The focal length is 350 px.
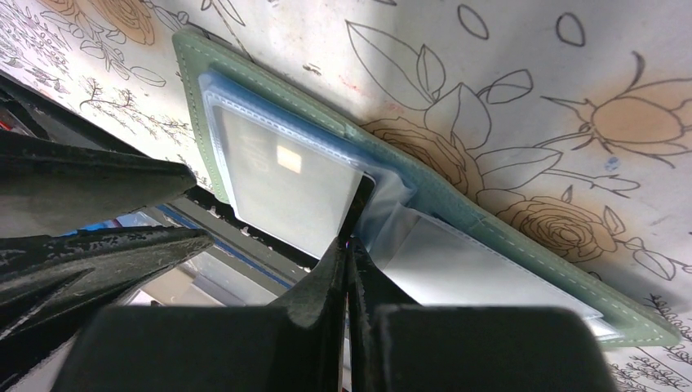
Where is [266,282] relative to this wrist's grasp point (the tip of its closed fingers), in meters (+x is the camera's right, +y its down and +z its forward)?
(-0.073, 0.055, 0.163)

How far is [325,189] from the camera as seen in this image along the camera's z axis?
4.74 inches

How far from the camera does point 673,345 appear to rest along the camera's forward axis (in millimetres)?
100

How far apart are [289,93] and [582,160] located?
0.074m

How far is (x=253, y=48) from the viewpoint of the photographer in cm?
9.6

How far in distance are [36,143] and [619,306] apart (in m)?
0.165

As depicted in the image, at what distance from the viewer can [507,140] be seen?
0.078 m

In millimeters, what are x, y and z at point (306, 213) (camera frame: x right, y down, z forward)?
(-17, 5, 141)

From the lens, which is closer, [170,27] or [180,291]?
[170,27]

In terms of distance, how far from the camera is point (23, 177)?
95 mm

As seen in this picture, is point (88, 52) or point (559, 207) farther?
point (88, 52)

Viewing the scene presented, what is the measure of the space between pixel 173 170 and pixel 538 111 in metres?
0.111

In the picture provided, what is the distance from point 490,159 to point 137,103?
0.158 m

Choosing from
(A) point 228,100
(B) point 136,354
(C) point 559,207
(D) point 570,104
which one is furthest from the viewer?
(A) point 228,100

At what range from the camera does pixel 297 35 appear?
0.084 m

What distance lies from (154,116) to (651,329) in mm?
203

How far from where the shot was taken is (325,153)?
10.5 centimetres

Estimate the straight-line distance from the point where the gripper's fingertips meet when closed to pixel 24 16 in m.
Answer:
0.171

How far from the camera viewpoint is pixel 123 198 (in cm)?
12.1

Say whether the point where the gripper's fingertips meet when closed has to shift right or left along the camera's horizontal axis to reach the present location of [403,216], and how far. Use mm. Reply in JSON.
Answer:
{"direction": "right", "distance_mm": 18}

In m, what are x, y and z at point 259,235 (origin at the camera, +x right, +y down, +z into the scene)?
(-0.060, 0.024, 0.235)

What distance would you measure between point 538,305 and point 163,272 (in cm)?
12.6

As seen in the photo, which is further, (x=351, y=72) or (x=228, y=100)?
(x=228, y=100)

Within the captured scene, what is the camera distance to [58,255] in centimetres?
8.5

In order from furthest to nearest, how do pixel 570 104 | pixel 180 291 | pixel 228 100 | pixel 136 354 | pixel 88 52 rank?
pixel 180 291
pixel 88 52
pixel 228 100
pixel 570 104
pixel 136 354

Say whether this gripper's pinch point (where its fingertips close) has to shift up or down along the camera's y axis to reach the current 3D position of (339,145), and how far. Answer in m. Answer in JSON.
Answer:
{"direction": "up", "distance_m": 0.034}

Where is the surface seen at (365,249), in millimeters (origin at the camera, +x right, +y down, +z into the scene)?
(6, 18, 126)
